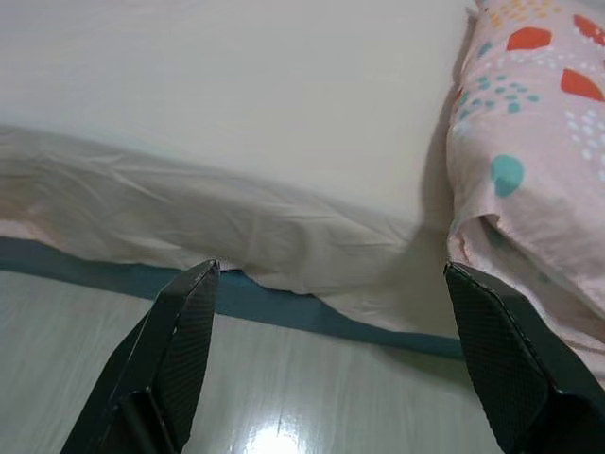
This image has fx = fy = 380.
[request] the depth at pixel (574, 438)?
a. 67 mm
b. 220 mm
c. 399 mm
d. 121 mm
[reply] a
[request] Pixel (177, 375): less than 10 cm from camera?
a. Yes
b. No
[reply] a
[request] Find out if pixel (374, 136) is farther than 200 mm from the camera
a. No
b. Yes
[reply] b
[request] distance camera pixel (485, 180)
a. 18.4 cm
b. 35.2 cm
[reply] b
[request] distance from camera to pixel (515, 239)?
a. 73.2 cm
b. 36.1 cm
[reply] b
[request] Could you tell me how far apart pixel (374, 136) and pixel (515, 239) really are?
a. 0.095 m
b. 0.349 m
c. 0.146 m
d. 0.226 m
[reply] d
